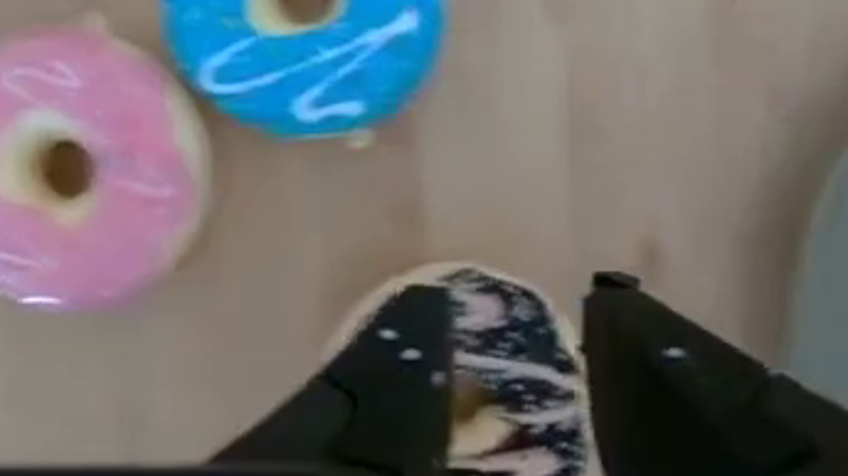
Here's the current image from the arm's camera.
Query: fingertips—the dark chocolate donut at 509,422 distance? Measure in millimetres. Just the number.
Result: 135
